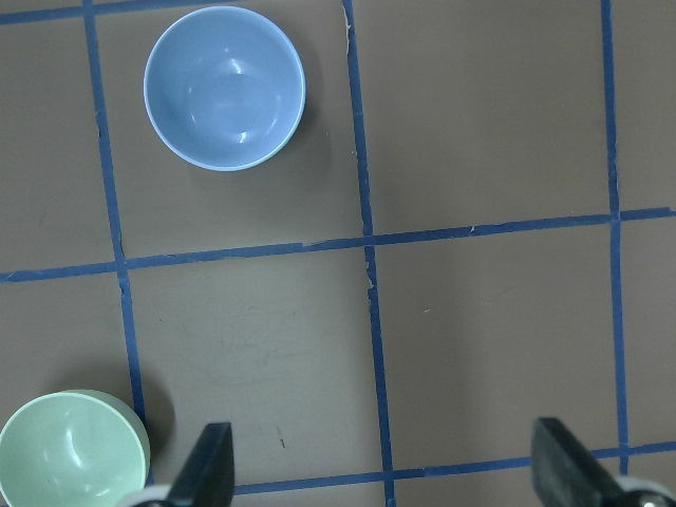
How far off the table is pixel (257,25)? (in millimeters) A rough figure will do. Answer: 46 mm
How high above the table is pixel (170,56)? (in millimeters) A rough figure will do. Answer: 41 mm
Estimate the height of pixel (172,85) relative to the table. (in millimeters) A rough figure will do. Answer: 28 mm
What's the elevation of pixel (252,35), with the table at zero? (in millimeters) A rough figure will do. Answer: 33 mm
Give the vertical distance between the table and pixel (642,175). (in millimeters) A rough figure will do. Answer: 0 mm
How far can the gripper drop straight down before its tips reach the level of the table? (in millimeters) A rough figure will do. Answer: 323 mm
